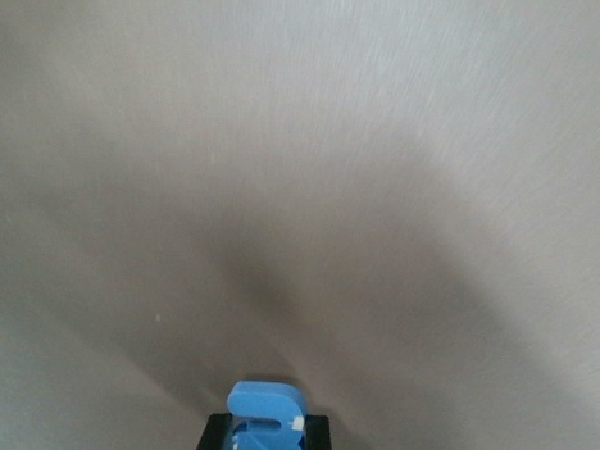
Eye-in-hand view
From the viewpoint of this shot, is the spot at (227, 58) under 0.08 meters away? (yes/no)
No.

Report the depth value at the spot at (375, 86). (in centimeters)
14.7 centimeters or so.

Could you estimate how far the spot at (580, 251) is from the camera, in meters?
The camera is 0.148 meters from the spot at (580, 251).

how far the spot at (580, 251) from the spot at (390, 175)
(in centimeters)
They're about 6.2 centimeters apart.

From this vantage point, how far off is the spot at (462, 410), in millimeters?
Estimated at 161 millimeters.

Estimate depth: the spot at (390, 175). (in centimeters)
I'd say 15.1 centimeters.

